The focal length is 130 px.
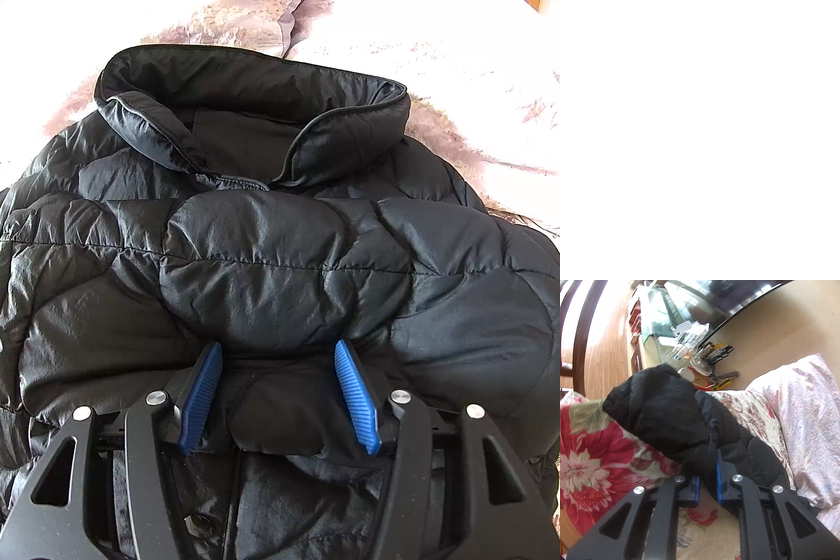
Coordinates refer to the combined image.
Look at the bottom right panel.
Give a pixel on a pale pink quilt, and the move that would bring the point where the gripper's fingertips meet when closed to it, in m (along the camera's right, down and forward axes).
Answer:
(816, 419), offset (0.396, -0.037, 0.196)

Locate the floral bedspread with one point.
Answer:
[590,452]

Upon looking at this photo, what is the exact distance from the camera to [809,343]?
1.238ft

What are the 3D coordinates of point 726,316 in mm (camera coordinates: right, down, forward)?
(121, -516, 498)

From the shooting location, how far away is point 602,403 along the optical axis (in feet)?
0.345

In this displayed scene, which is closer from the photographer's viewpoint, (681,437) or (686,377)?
(681,437)

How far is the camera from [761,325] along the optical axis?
52.3 centimetres

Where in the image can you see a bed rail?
[580, 344]

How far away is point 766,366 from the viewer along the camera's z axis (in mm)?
569

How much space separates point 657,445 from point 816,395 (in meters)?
0.514

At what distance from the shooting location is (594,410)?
0.097m

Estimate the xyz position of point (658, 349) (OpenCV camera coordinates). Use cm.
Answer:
(-21.0, -34.6, 56.9)

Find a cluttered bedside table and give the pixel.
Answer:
(700, 365)

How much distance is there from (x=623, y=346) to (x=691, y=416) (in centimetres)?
114.4

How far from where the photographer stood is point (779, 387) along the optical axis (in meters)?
0.369

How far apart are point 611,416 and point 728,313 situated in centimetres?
68.3

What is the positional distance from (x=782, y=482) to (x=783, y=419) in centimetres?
25.2

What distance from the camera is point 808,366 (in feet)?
1.142

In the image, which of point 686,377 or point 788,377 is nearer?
point 788,377

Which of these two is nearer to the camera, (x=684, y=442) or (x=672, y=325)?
(x=684, y=442)

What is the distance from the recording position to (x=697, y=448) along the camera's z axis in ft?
0.349
